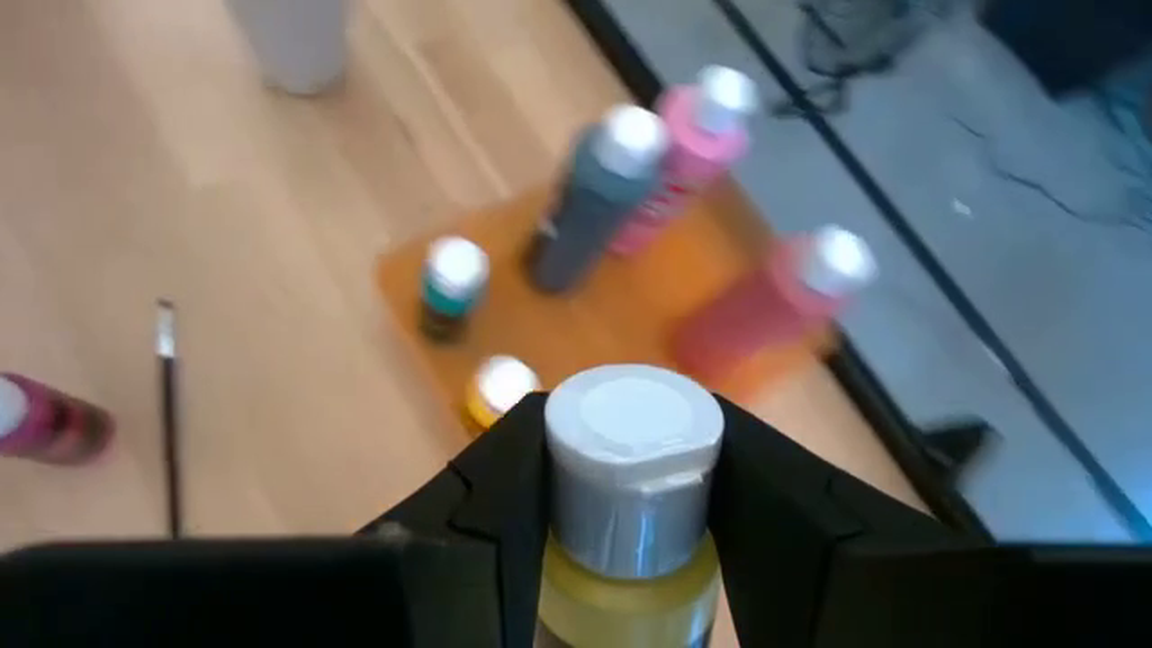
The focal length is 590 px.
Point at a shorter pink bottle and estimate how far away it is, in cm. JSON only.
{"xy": [785, 297], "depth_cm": 31.0}
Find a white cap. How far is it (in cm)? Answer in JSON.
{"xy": [630, 144], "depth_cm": 27.7}
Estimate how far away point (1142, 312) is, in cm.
193.3
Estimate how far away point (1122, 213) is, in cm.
206.9
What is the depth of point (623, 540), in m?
0.08
